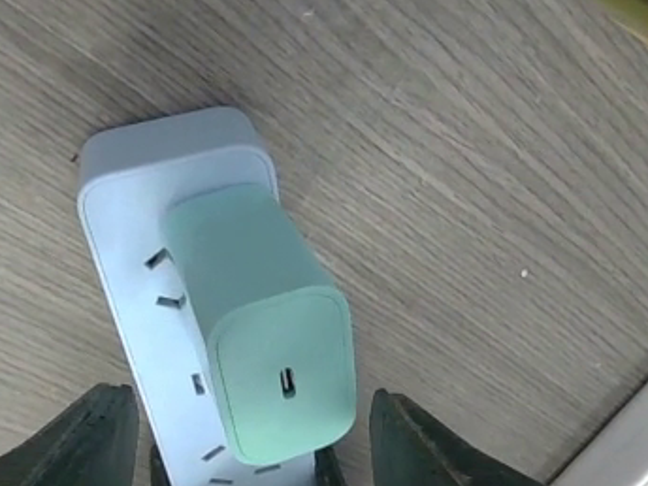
Q1. Tell me the distance from the viewpoint to the mint plug @ (262, 332). Answer in cm.
A1. 13.5 centimeters

Q2. camera to the spot at pixel (270, 112) distance pls
Answer in cm.
A2. 18.5 centimeters

Q3. The spot at pixel (2, 64) is how far from the camera in cm?
A3. 16.2 centimeters

Q4. Length of the straight line joining the mint plug @ (262, 332) and the spot at pixel (2, 64) in cm?
A4. 8.6 centimeters

Q5. How far from the camera would you say the spot at pixel (441, 64) is in cm?
A5. 19.1 centimeters

